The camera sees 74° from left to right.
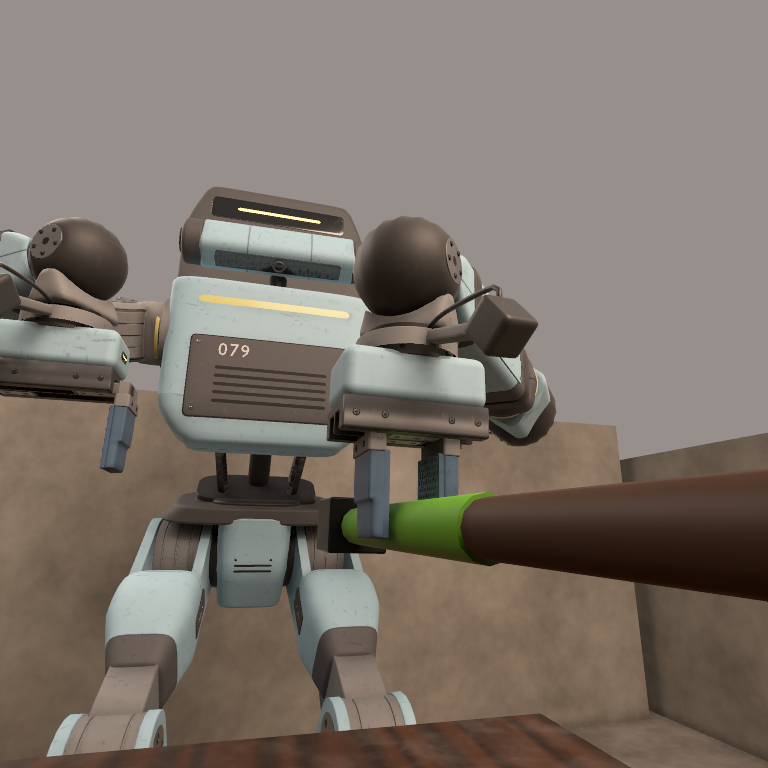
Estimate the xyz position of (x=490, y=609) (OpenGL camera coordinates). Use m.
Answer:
(0.435, -0.920, -2.088)

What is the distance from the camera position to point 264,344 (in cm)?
93.7

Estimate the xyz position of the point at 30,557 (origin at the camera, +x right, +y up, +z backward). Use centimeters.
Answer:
(-118.7, -58.2, -171.8)

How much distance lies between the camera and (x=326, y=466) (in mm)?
2065

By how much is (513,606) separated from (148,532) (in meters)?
1.608

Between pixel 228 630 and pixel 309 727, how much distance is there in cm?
44.3

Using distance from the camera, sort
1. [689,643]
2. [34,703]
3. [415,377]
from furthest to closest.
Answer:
[689,643], [34,703], [415,377]

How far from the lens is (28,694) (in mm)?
1620

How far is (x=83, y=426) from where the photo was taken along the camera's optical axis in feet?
6.125

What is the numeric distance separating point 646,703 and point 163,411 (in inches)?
92.63

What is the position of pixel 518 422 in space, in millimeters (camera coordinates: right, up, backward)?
(152, -43, -578)

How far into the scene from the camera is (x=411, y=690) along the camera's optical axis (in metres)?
1.926

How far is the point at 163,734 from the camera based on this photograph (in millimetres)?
712

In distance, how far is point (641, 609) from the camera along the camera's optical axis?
2.343 meters

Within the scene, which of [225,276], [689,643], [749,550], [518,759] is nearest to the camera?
[749,550]

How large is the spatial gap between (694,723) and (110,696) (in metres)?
2.278

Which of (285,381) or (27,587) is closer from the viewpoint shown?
(285,381)

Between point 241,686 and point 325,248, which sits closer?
point 325,248

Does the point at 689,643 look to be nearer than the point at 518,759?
No

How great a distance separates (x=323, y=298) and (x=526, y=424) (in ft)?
1.714

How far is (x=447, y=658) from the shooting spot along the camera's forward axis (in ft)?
6.534

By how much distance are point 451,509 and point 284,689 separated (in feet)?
6.348

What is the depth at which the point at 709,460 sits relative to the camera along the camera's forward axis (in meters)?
2.068
